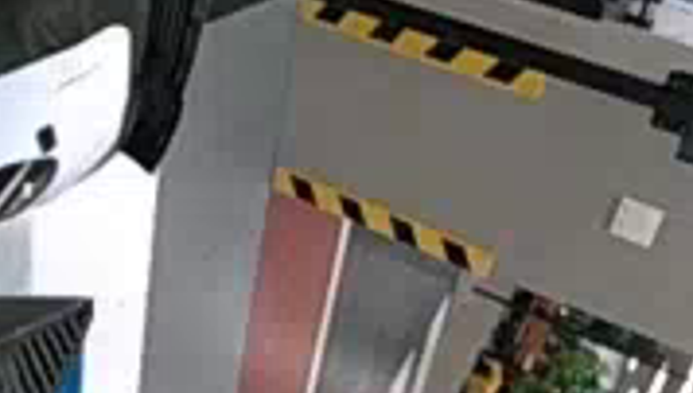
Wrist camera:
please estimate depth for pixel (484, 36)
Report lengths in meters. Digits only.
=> 1.66
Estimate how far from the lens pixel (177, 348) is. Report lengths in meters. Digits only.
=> 2.75
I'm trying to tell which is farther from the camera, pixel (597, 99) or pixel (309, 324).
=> pixel (309, 324)
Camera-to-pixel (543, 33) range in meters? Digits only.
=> 2.53
